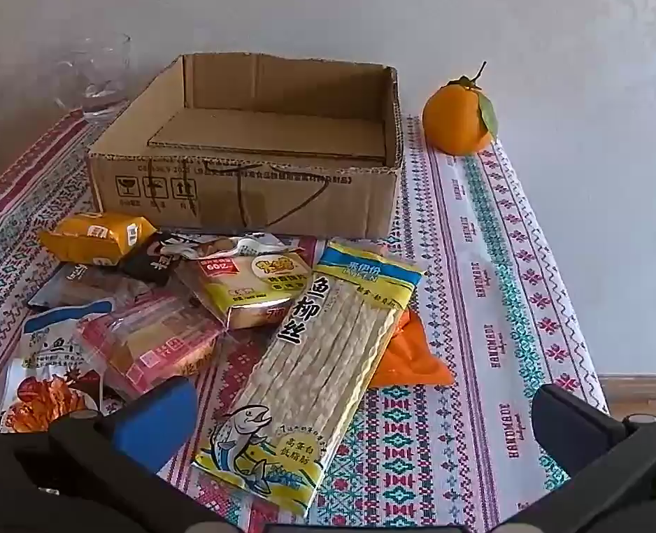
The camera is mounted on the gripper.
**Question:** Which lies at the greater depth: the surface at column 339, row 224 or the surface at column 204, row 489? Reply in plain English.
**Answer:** It's the surface at column 339, row 224.

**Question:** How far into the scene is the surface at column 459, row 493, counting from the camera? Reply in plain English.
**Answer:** Roughly 10.0 inches.

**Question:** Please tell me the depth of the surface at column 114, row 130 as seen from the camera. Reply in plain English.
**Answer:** It's about 16.5 inches away.

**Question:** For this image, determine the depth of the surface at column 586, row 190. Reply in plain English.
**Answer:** It's 26.9 inches away.

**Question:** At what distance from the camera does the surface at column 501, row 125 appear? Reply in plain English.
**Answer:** Roughly 25.1 inches from the viewpoint.

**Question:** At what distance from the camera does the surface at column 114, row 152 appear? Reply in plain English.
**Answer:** Somewhere near 16.7 inches.

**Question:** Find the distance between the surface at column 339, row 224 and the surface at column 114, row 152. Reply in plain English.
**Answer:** They're about 8.3 inches apart.

